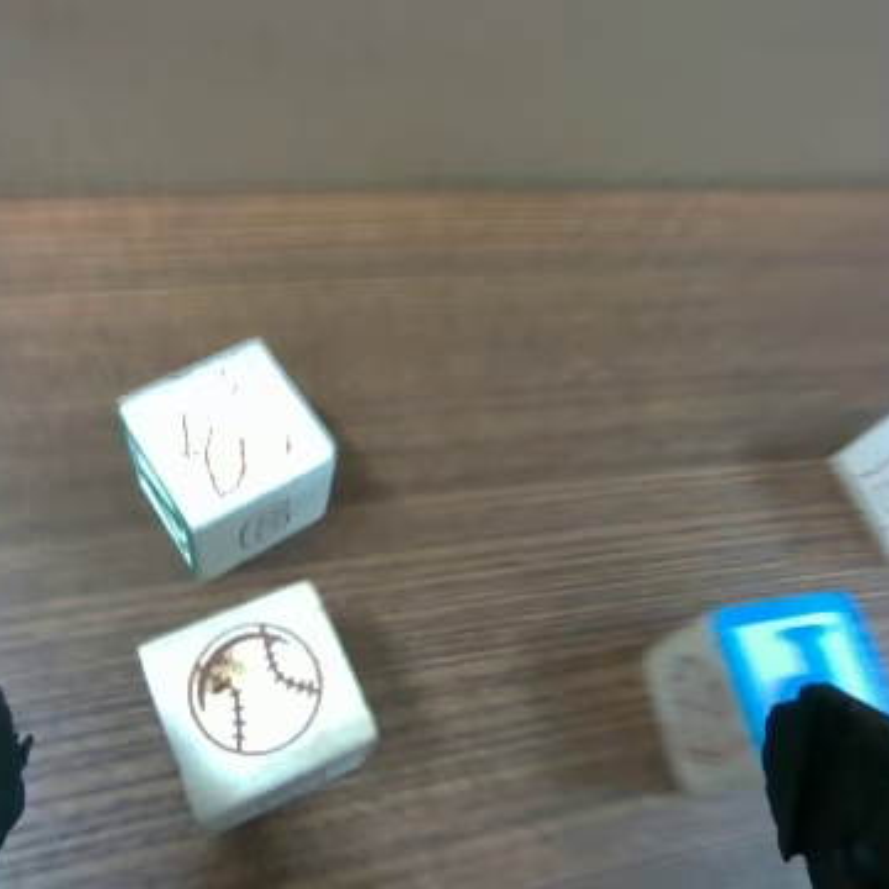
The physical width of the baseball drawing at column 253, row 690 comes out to 2 cm.
